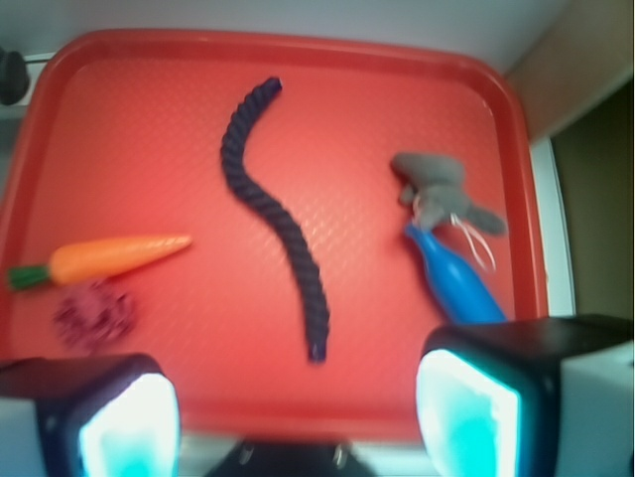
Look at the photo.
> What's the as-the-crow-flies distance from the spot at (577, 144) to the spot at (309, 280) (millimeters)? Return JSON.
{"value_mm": 251}
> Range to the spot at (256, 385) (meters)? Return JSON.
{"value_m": 0.220}
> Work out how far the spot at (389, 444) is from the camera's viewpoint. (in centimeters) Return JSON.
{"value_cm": 21.8}
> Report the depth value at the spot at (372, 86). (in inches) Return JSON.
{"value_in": 10.7}
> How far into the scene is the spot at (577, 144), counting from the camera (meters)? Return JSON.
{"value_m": 0.252}
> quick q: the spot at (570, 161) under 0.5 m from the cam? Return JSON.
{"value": true}
